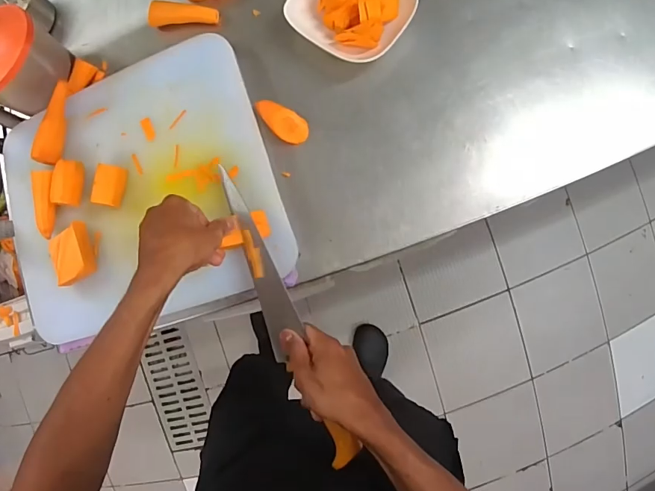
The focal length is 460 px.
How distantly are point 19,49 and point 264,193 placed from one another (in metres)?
0.381

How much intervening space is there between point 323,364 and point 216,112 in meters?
0.329

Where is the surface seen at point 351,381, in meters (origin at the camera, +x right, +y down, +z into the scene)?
(0.026, 0.132, 0.438)

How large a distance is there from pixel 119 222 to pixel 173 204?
15.3 cm

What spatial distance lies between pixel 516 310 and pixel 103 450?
1287mm

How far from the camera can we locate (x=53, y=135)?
0.534 m

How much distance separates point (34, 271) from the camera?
54.7 centimetres

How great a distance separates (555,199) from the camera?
51.98 inches

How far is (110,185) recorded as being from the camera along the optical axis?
526mm

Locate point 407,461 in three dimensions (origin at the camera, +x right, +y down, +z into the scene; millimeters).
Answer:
(78, 197, 384)

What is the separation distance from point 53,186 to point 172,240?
0.252m

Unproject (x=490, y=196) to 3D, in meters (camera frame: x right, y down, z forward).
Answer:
(0.209, -0.058, 0.556)

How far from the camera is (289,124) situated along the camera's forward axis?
560mm

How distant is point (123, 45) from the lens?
0.612 metres

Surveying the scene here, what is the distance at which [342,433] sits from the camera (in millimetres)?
457

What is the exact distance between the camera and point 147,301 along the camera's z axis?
1.237 ft

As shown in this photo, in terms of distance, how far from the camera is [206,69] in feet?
1.801

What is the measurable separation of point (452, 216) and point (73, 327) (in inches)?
20.58
